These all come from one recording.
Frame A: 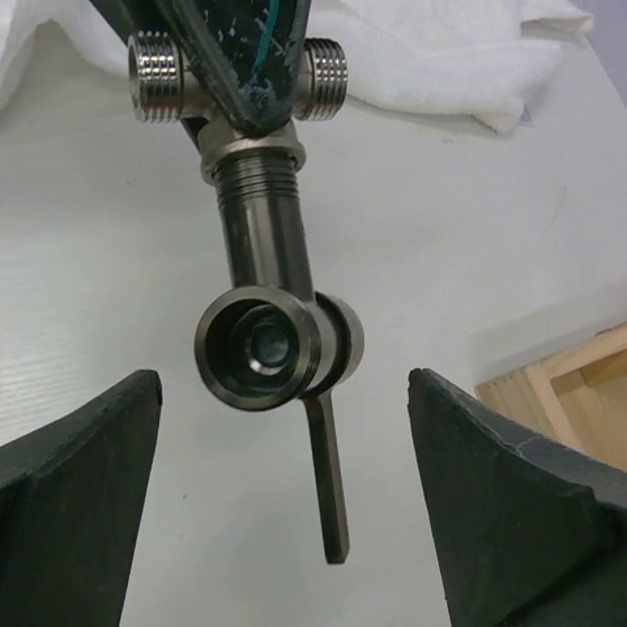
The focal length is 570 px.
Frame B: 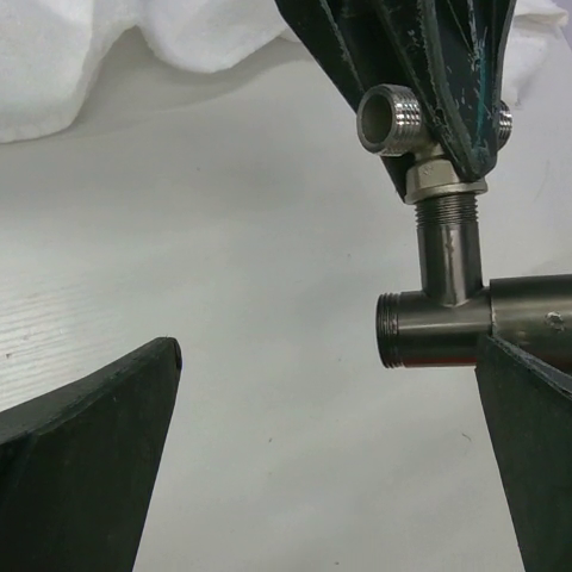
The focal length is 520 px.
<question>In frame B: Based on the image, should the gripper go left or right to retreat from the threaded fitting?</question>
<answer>Left.</answer>
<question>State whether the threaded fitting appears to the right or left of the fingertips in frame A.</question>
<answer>Left.</answer>
